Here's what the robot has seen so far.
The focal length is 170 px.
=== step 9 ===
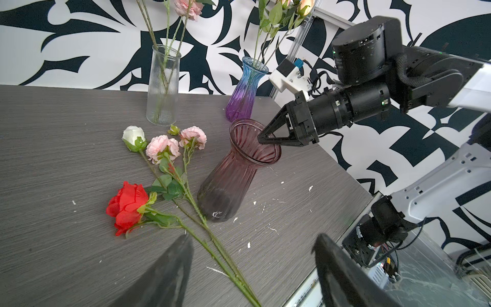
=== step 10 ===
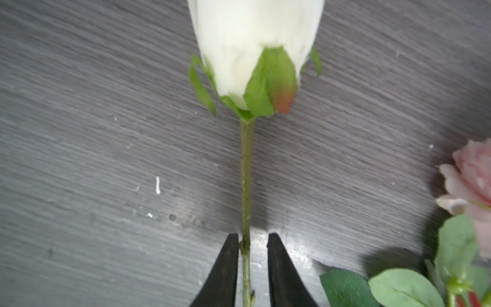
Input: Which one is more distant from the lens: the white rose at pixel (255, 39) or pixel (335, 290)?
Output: pixel (335, 290)
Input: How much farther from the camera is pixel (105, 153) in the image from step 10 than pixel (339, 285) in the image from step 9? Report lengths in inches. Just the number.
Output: 1
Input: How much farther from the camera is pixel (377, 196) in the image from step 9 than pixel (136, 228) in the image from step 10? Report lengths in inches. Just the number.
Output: 24
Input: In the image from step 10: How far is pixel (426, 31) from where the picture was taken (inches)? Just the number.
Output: 4
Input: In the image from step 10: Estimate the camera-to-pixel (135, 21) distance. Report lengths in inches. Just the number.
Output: 3
